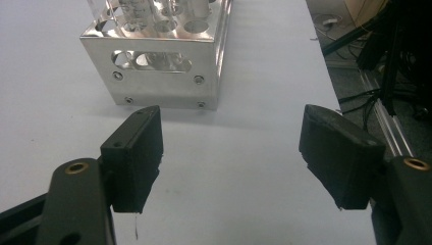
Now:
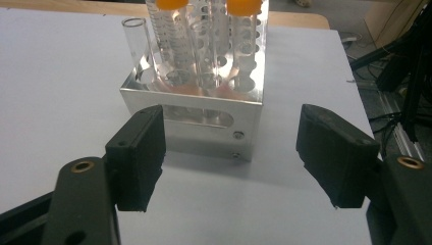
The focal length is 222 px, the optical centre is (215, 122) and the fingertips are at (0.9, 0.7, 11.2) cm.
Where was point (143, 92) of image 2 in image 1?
[103, 38]
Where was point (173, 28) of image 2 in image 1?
out of view
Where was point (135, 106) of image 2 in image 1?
[97, 56]
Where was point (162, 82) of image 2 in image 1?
[121, 29]
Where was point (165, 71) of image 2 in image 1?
[125, 21]
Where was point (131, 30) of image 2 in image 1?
out of view
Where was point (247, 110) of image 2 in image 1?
[201, 49]
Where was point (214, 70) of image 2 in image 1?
[171, 17]
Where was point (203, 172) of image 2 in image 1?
[170, 122]
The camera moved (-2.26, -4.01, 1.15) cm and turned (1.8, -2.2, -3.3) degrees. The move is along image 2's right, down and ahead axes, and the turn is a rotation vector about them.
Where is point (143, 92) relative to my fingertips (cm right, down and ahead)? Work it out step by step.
In image 1: (103, 38)
Lens distortion: small
Corrected for the turn = (103, 38) rotated by (-1.8, 2.2, 3.3) degrees = (119, 41)
Shift in y = 41 - 92 = -51 px
Pixels from centre = 41 - 122 = -81 px
Depth = (focal length * move down - pixels from centre * move ahead) / shift = (222 * (-4.01) - (-81) * 1.15) / (-51) = (-890.22 - (-93.15)) / (-51) = -797.07 / (-51) = 15.6 cm
Right of the camera = (x - centre x) * depth / focal length = (143 - 215) * 15.6 / 222 = -5.1 cm
Down from the camera = (y - centre y) * depth / focal length = (92 - 122) * 15.6 / 222 = -2.1 cm
From the fingertips = (right, down, depth) - fingertips = (-5.1, -2.1, 15.6) - (0.9, 0.7, 11.2) = (-6.0, -2.8, 4.4) cm
If I closed now, would that point be between the fingertips? no
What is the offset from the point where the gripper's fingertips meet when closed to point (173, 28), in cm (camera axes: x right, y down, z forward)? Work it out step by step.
In image 1: out of view, so can't triangulate
Depth ≈ 14.9 cm
Right of the camera = (x - centre x) * depth / focal length = (173 - 215) * 14.9 / 222 = -2.8 cm
Down from the camera = (y - centre y) * depth / focal length = (28 - 122) * 14.9 / 222 = -6.3 cm
From the fingertips = (right, down, depth) - fingertips = (-2.8, -6.3, 14.9) - (0.9, 0.7, 11.2) = (-3.7, -7.0, 3.7) cm
If I closed now, would that point be between the fingertips? no
